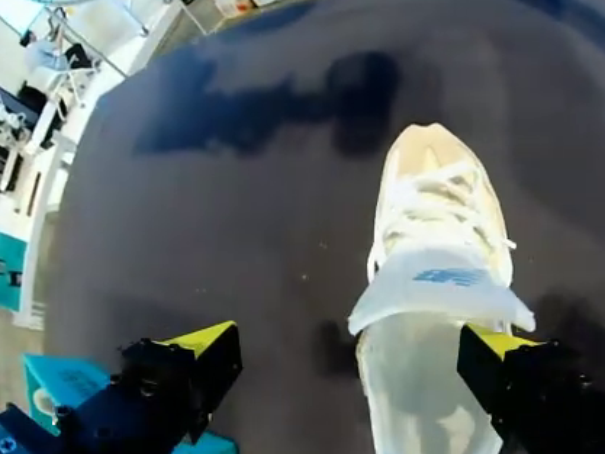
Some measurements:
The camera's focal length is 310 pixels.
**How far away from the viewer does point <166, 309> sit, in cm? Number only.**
36

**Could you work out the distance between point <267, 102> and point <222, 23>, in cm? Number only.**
224

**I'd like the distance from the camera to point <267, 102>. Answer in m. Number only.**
0.37

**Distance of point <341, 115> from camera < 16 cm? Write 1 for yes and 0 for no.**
0

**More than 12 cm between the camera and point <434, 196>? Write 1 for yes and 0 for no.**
1

